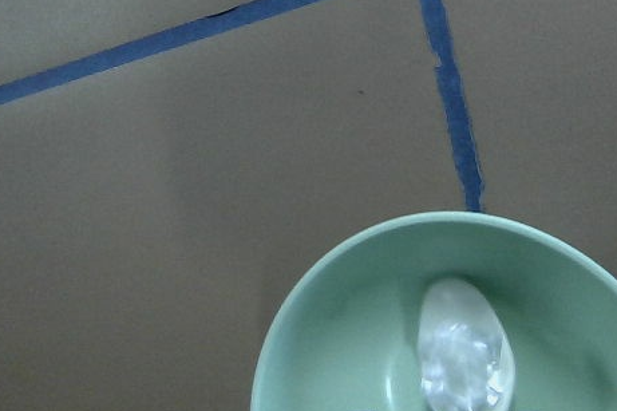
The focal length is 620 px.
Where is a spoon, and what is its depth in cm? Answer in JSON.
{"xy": [462, 346], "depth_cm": 22.2}
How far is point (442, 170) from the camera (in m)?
0.247
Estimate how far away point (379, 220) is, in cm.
25.4
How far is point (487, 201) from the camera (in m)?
0.240
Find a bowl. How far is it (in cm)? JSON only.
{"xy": [601, 372], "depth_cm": 20.3}
